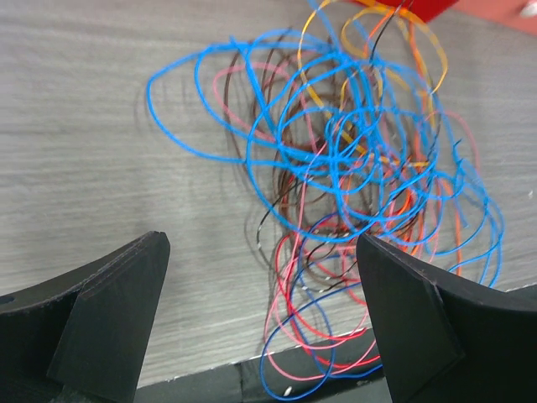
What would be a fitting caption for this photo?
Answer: A robot gripper reaches toward a tangle of colourful wires on a grey wood-grain surface.
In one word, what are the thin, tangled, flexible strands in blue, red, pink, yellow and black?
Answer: Wires
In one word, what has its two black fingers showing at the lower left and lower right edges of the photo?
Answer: Gripper
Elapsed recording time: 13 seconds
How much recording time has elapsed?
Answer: The elapsed recording time is 13 seconds.
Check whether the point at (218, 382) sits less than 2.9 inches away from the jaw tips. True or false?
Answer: False
